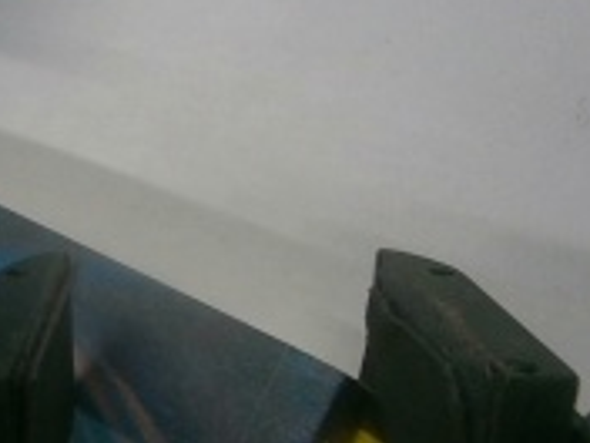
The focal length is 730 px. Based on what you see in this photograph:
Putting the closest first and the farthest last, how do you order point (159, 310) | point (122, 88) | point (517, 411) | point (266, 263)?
point (517, 411)
point (159, 310)
point (266, 263)
point (122, 88)

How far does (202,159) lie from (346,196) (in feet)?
0.110

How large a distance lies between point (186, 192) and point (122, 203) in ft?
0.051

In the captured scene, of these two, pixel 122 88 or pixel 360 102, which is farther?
pixel 122 88

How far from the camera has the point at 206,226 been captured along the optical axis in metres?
0.151

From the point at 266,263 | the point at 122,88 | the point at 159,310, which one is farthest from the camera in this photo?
the point at 122,88

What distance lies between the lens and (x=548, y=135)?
13.8 centimetres

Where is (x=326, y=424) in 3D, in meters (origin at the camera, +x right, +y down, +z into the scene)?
(0.004, 0.027, 0.097)

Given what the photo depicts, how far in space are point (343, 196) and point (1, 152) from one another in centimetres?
9.0

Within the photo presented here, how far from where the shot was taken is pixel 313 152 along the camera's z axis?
150mm

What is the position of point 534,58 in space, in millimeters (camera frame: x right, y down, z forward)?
(42, -29, 145)

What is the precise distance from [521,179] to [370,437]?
62 mm

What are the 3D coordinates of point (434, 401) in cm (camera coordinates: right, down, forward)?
(1.4, 1.9, 8.0)

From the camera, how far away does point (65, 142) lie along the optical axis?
17.1cm

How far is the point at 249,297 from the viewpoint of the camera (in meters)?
0.142

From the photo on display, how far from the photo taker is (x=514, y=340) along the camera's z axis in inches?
3.09

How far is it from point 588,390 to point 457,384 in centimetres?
5.4

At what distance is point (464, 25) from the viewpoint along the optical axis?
15.1 cm

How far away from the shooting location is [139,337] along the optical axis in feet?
0.300

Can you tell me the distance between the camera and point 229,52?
0.166 metres

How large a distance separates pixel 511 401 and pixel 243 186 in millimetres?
89

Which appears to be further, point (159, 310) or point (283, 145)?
point (283, 145)

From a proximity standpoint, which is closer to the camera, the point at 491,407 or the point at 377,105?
the point at 491,407
